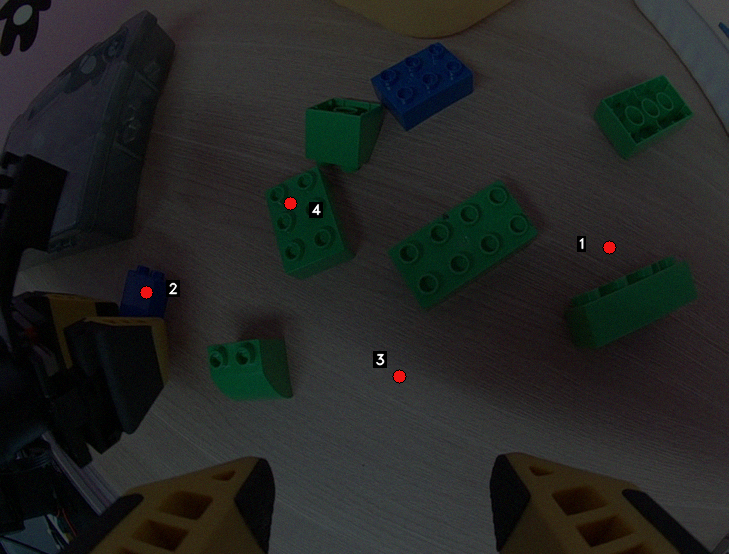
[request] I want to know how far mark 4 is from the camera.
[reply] around 18.6 cm
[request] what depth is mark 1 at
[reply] around 16.9 cm
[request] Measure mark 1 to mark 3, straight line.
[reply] around 12.6 cm
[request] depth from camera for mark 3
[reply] around 18.4 cm
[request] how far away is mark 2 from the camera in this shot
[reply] around 20.5 cm
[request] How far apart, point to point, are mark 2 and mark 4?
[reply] around 11.0 cm
